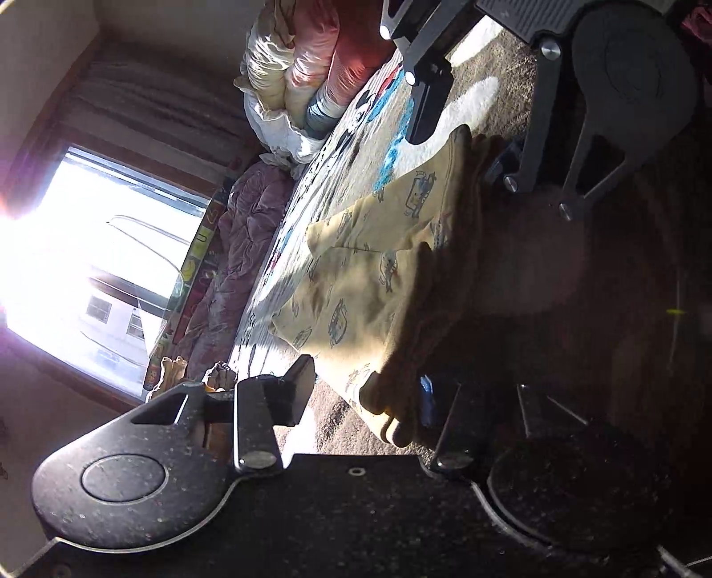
**Question:** What distance is there between the spot at column 150, row 381 and the spot at column 228, row 333?
[a] 71.9 cm
[b] 51.3 cm
**Answer:** [a]

**Question:** Along the viewing direction, how far away is the spot at column 150, row 381?
[a] 107.3 cm
[b] 244.2 cm
[c] 161.9 cm
[d] 368.4 cm
**Answer:** [c]

**Question:** Given the spot at column 357, row 370 and the spot at column 400, row 346, return the one closer to the camera.
[a] the spot at column 400, row 346
[b] the spot at column 357, row 370
**Answer:** [a]

**Question:** Please tell me the depth of the spot at column 228, row 333 as seen from the camera.
[a] 146.7 cm
[b] 87.4 cm
[c] 246.1 cm
**Answer:** [a]

**Question:** Is the camera more than 10 cm away from the spot at column 343, row 289?
[a] Yes
[b] No
**Answer:** [a]

**Question:** 5 cm — is the spot at column 514, row 247 closer than that to the camera?
[a] No
[b] Yes
**Answer:** [a]

